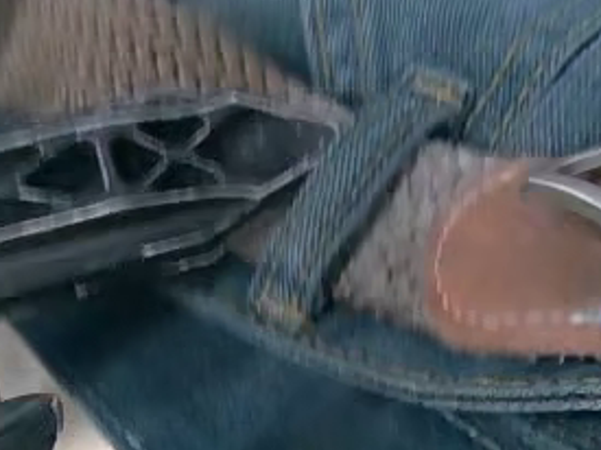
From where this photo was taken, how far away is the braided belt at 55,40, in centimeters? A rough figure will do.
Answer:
17 centimeters
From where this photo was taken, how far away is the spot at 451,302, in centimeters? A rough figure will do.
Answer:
14 centimeters
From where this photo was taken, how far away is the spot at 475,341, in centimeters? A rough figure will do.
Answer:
13 centimeters
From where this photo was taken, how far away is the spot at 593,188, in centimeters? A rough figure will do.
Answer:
13 centimeters
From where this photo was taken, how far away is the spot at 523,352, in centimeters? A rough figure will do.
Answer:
13 centimeters
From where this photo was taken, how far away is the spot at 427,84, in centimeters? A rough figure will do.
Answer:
17 centimeters
